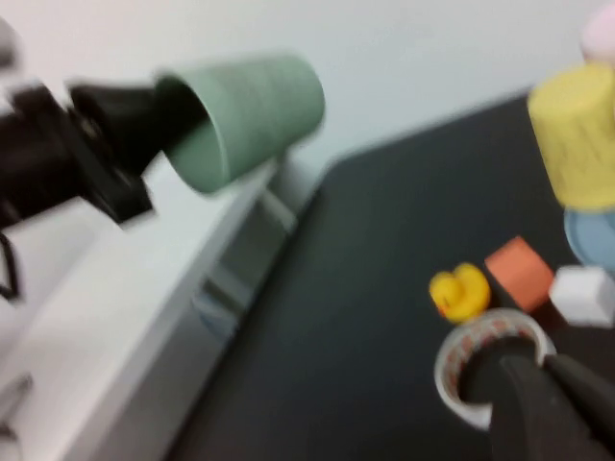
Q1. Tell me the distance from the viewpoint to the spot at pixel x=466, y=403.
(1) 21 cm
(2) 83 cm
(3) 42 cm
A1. 3

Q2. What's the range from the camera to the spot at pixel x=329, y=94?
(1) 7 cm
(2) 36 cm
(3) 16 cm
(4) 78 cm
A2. 4

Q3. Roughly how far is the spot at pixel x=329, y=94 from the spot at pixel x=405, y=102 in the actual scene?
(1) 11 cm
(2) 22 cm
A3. 1

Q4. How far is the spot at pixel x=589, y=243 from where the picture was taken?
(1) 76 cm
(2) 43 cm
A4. 2

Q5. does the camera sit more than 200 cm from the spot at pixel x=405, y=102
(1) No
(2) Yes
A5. 1

